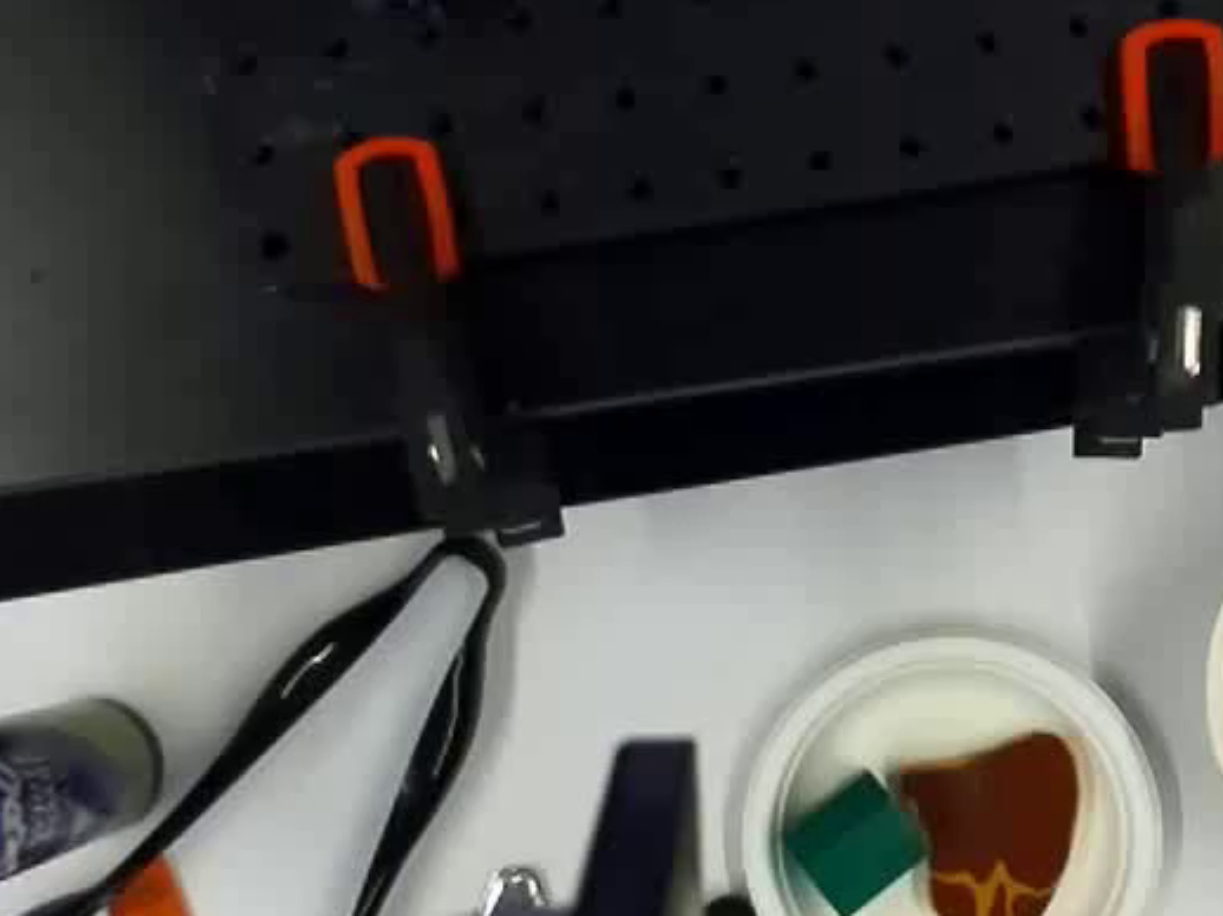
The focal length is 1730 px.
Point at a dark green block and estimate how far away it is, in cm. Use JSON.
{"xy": [855, 843], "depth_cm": 61.6}
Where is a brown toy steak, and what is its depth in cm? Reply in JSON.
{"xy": [1002, 843], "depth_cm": 63.6}
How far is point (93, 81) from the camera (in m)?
0.549
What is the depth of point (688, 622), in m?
0.642
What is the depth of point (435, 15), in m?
0.504
